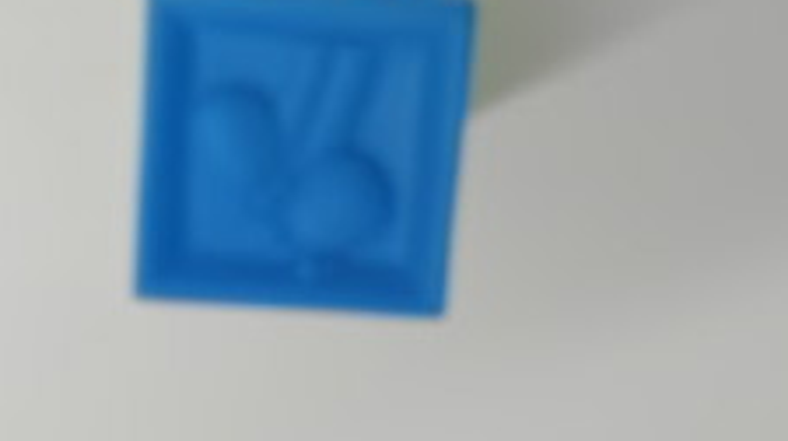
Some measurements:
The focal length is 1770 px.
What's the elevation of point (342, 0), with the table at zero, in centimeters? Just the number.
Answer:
10.2
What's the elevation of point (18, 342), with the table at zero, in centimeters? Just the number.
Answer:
0.0
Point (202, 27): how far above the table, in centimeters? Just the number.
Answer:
10.4
